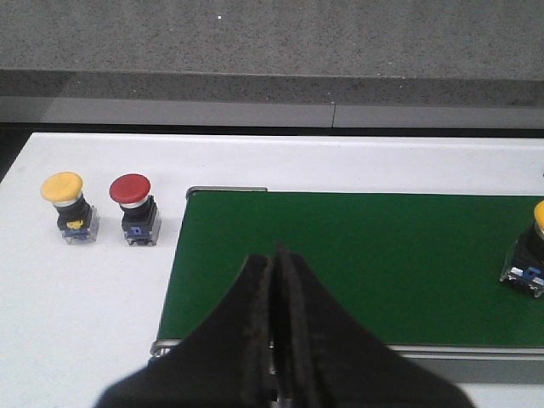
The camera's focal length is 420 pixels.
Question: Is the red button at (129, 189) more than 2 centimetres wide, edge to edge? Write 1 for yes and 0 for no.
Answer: 1

